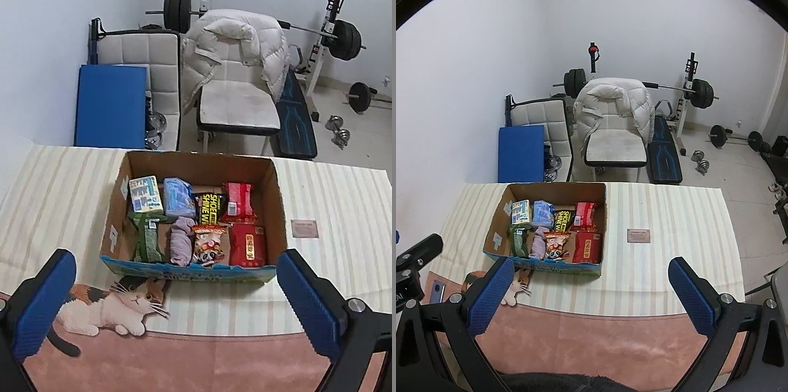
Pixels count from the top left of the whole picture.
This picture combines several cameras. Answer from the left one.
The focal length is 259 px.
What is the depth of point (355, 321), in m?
0.057
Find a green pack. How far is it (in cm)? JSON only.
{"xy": [149, 238], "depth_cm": 47.9}
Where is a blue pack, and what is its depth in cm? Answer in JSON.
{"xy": [178, 196], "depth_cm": 55.4}
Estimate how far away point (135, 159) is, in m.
0.573
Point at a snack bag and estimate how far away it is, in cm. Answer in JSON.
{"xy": [208, 243], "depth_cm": 47.7}
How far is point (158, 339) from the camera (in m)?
0.417
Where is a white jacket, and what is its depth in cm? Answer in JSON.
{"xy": [272, 46], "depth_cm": 115.8}
